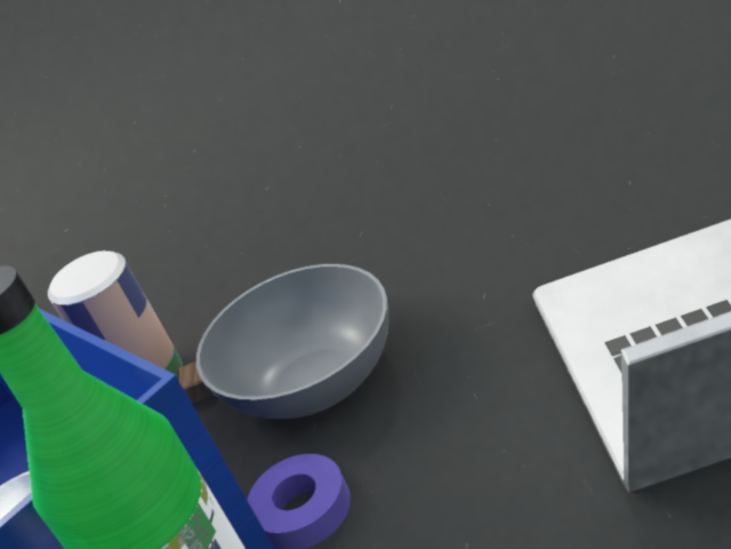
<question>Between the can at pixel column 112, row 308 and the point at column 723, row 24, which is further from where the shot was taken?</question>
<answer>The point at column 723, row 24 is further away.</answer>
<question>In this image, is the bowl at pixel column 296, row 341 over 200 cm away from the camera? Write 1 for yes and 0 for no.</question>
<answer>0</answer>
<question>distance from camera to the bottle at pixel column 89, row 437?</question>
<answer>Looks like 48.3 cm.</answer>
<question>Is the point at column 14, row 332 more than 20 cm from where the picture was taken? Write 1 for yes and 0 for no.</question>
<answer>1</answer>
